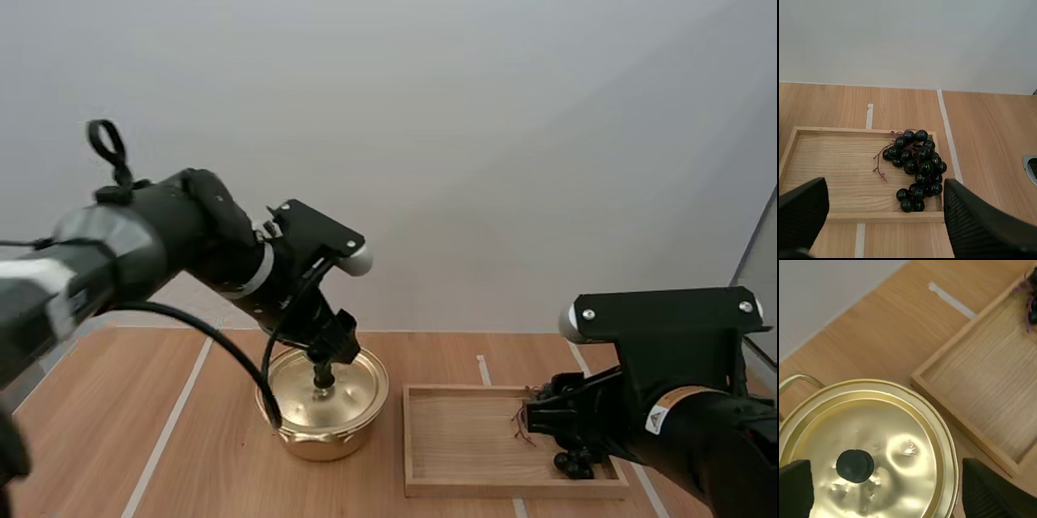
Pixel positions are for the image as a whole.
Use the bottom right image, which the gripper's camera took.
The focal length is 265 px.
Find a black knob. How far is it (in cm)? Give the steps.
Pixel: (854, 464)
Edges: (855, 449), (855, 483)
Size in the image = 483 - 449 = 34 px
True size: about 2.7 cm
Distance = focal length * true size / size in the image = 265 * 2.7 / 34 = 21.0 cm
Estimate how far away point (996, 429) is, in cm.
29.8
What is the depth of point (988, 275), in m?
0.38
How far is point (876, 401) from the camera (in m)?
0.25
